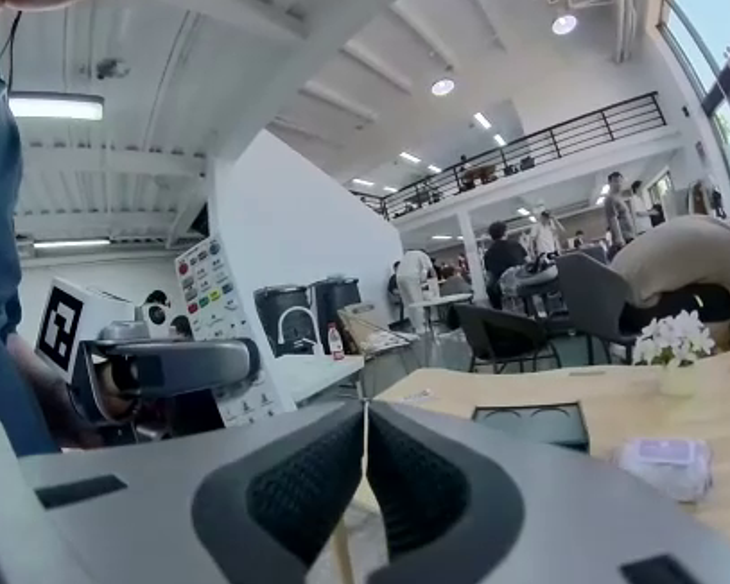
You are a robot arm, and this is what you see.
From the camera's point of view, which is nearer: the surface at <409, 111> or the surface at <596, 111>?
The surface at <596, 111>
From the camera's point of view, which is nearer: the surface at <309, 110> or the surface at <402, 128>?
The surface at <309, 110>
From the camera's point of view, which is nearer: the surface at <350, 273> or the surface at <214, 167>?
The surface at <214, 167>
Is the surface at <517, 95> less than 2 meters out from the lens?
No
Measure how far the surface at <596, 111> and the surface at <309, 110> are from each other.
5.60 meters
